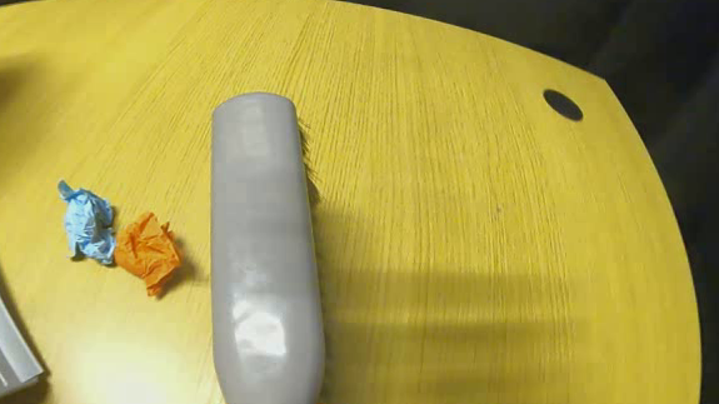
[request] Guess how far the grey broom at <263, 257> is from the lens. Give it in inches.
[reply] 4.6 in, roughly.
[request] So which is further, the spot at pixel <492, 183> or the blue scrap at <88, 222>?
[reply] The spot at pixel <492, 183> is deeper.
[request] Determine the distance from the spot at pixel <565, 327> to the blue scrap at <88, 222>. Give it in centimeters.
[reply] ~29.9 cm
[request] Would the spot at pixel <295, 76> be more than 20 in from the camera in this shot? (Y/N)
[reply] N
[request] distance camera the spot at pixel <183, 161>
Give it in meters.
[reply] The camera is 0.250 m from the spot at pixel <183, 161>.
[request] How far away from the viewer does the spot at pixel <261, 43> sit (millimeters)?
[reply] That's 357 mm.
